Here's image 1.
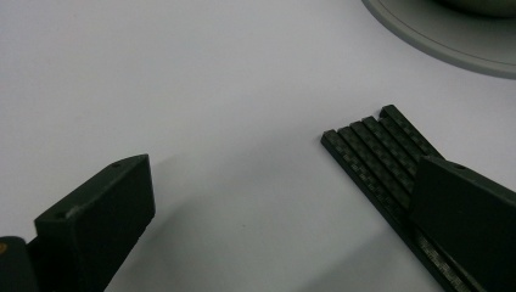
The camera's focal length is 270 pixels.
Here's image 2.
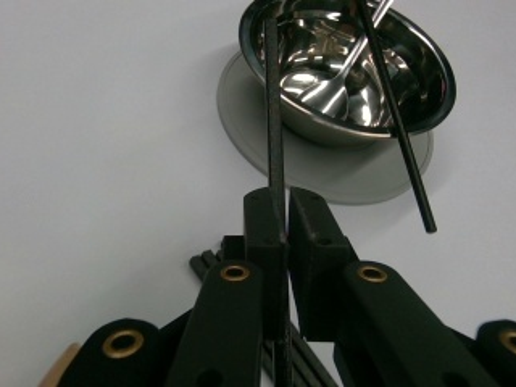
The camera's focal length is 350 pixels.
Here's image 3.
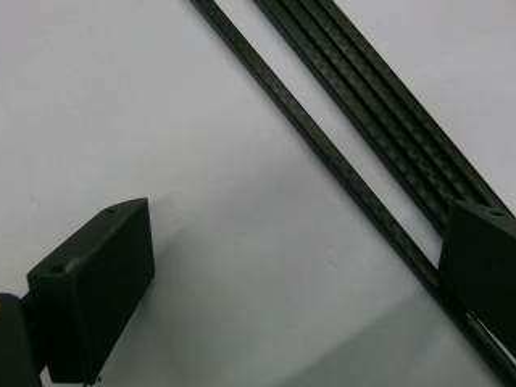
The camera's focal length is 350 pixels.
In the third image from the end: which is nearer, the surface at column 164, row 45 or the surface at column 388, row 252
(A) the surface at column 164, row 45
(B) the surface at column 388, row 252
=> (B)
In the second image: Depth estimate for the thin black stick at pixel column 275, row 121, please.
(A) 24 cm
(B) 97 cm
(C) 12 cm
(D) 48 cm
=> (C)
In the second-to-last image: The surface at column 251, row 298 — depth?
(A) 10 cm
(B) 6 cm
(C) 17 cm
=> (B)
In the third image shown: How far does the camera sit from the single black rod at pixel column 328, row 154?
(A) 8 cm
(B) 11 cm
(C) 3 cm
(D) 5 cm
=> (B)
